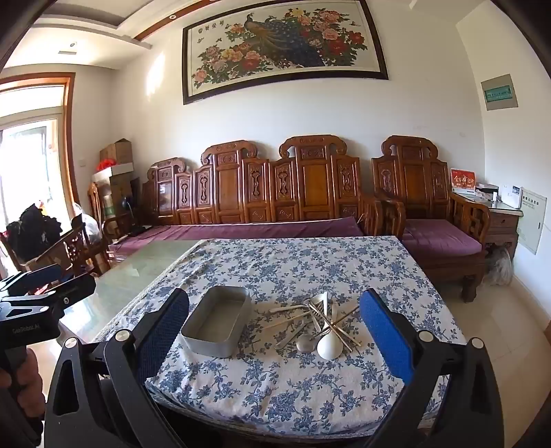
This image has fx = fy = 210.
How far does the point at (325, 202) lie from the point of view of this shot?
It's roughly 61.4in from the lens.
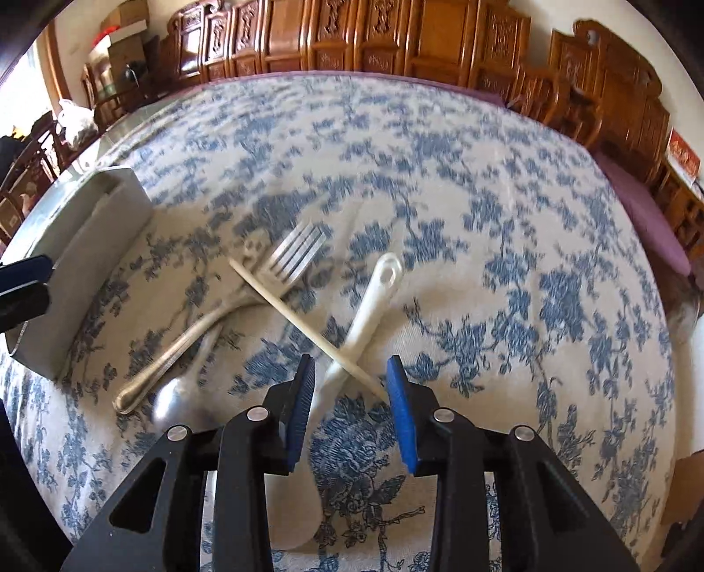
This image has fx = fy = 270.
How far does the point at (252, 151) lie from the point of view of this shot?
It's roughly 10.0in from the lens.
